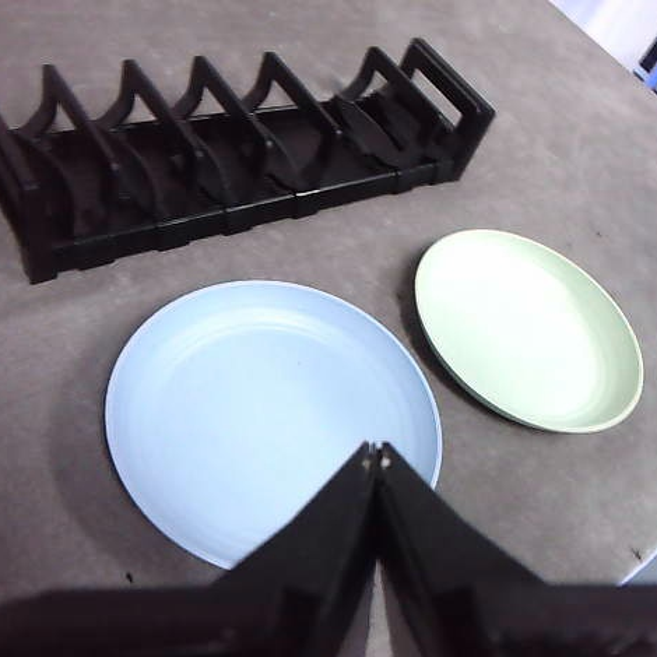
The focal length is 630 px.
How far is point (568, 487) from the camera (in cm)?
44.7
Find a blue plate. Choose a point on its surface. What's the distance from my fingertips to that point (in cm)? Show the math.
Where the fingertips would meet: at (375, 464), depth ≈ 13.3 cm
Blue plate: at (269, 406), depth ≈ 39.8 cm
Forward = object depth − fingertip depth = 39.8 − 13.3 = 26.5 cm
Right of the fingertips ≈ -6.7 cm
Down from the fingertips ≈ 1.7 cm
Total distance = √(forward² + right² + down²) = √(26.5² + (-6.7)² + 1.7²) = 27.4 cm
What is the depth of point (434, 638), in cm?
7.4
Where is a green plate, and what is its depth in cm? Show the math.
Location: (526, 326)
Edges: (419, 261), (634, 404)
Size in pixels = √((634 − 419)² + (404 − 261)²) = 258 px
Real size ≈ 20.0 cm
Distance = focal length × real size / size in pixels = 630 × 20.0 / 258 = 48.8 cm
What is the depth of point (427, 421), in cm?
41.3
